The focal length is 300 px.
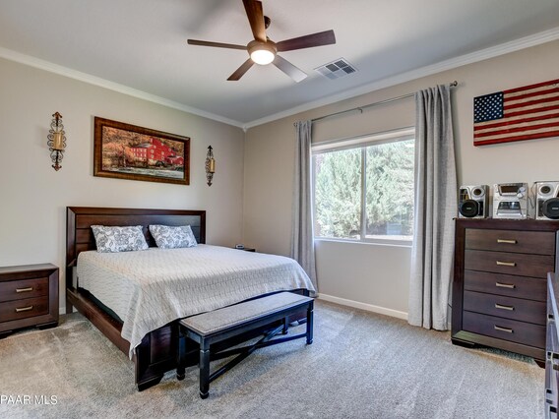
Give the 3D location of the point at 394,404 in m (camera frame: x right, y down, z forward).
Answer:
(0.75, 1.27, 1.97)

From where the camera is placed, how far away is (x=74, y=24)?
263cm

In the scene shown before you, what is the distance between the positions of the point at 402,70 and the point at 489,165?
142 centimetres

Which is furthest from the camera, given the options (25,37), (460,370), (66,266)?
(66,266)

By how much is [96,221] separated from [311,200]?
2855mm

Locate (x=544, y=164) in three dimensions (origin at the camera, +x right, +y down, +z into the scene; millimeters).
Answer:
(2405, -407, 2756)

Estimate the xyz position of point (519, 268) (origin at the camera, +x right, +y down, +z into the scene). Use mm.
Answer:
(2004, 489, 2540)

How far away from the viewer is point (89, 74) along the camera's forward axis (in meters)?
3.63

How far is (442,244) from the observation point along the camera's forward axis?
321 centimetres

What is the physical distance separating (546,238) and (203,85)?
392 cm

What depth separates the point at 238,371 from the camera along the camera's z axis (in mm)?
2305

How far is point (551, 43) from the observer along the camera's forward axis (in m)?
2.74

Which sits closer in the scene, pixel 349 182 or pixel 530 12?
pixel 530 12

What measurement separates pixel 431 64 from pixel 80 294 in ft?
15.0

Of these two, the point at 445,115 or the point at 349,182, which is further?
the point at 349,182

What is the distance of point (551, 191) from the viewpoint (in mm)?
2429

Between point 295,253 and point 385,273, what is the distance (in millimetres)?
1321

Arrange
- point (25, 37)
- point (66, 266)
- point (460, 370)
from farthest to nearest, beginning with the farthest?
1. point (66, 266)
2. point (25, 37)
3. point (460, 370)

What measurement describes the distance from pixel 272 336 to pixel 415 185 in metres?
2.27

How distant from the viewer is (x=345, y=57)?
3.19 meters

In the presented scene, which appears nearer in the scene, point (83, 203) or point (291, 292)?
point (291, 292)

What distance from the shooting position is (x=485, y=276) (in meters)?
2.71

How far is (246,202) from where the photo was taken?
550 centimetres
